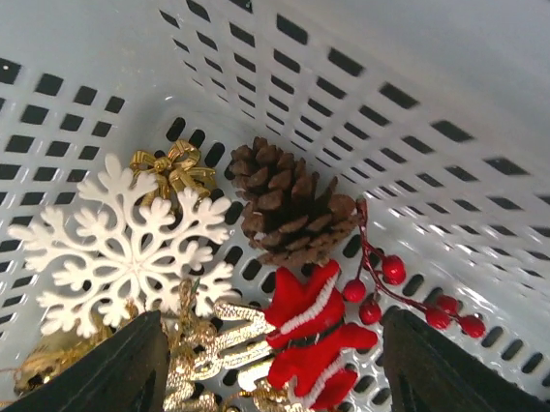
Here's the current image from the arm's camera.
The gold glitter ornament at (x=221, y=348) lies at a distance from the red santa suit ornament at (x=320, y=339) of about 45 mm.
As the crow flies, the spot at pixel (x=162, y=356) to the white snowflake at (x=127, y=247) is 62 mm.
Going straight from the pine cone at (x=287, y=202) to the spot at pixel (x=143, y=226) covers 56 mm.
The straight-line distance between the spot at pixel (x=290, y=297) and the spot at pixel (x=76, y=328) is 88 mm.
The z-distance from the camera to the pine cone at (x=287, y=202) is 123 mm.
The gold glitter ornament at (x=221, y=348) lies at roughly 160 mm from the camera.
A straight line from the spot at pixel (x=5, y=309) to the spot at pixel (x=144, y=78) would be 112 mm long.
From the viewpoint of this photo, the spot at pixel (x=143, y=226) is 140 mm away.
